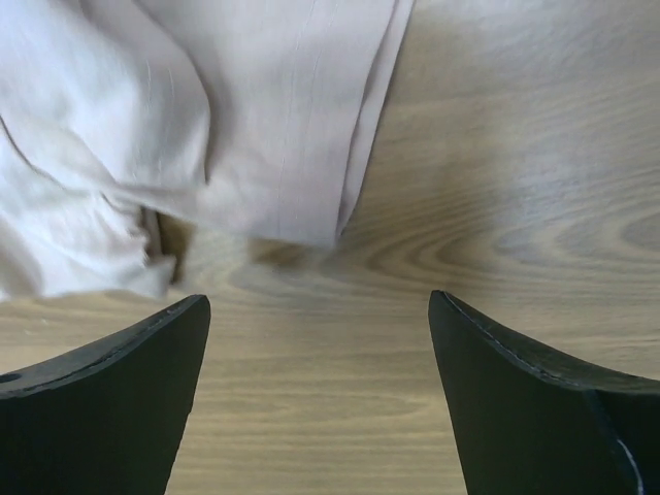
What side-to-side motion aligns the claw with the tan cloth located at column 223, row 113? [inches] About 1.3 inches to the left.
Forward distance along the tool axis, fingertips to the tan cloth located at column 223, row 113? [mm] About 49 millimetres.
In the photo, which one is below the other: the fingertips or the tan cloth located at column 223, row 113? In the photo, the fingertips are below the tan cloth located at column 223, row 113.
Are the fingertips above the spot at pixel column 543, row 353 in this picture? Yes.
